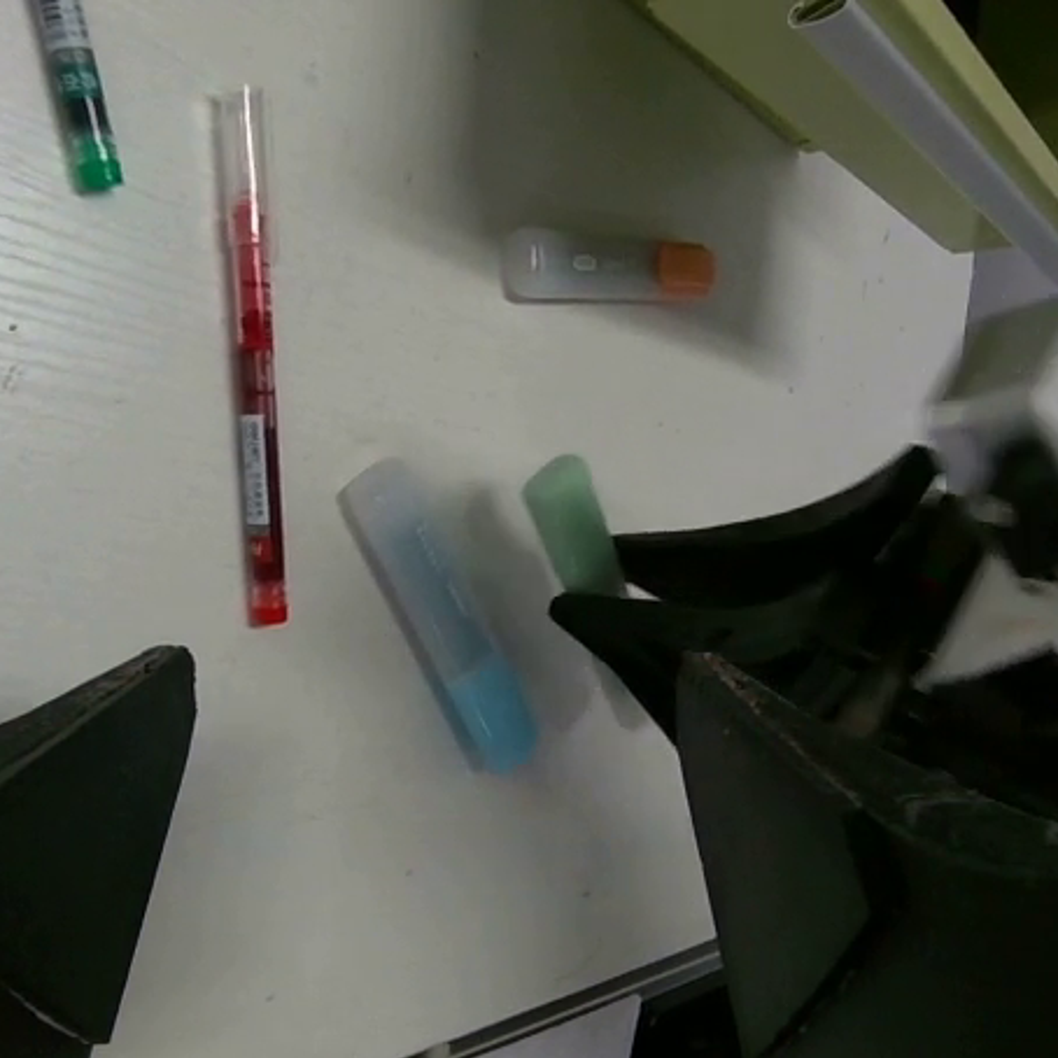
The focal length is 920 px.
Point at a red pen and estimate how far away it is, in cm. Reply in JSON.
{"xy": [238, 115], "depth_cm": 23.9}
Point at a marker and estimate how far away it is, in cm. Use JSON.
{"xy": [99, 168], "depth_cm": 21.0}
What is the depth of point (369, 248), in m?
0.275
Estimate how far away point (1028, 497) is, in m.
0.173
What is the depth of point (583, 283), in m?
0.331
